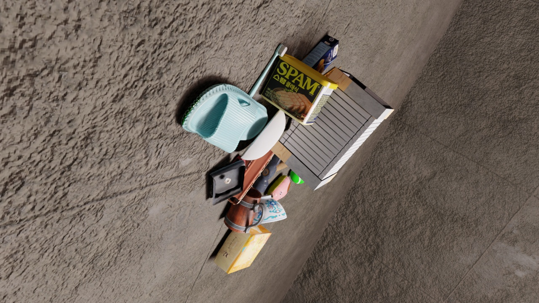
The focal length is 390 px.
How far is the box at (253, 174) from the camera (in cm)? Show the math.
Edge pixels: (270, 150), (232, 204)
Physical span ≈ 17.2 cm
Span in the image = √((270 − 232)² + (204 − 150)²) = 66 px
Distance = focal length × physical span ÷ span in the image = 390 × 17.2 ÷ 66 = 101.6 cm
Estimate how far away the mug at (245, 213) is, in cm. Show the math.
Edge pixels: (226, 225), (261, 194)
Physical span ≈ 13.0 cm
Span in the image = √((261 − 226)² + (225 − 194)²) = 47 px
Distance = focal length × physical span ÷ span in the image = 390 × 13.0 ÷ 47 = 107.9 cm
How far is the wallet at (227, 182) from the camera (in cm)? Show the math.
Edge pixels: (243, 160), (213, 205)
Physical span ≈ 12.8 cm
Span in the image = √((243 − 213)² + (205 − 160)²) = 54 px
Distance = focal length × physical span ÷ span in the image = 390 × 12.8 ÷ 54 = 92.4 cm
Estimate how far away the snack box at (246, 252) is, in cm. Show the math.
Edge pixels: (260, 224), (227, 273)
Physical span ≈ 19.4 cm
Span in the image = √((260 − 227)² + (273 − 224)²) = 59 px
Distance = focal length × physical span ÷ span in the image = 390 × 19.4 ÷ 59 = 128.2 cm
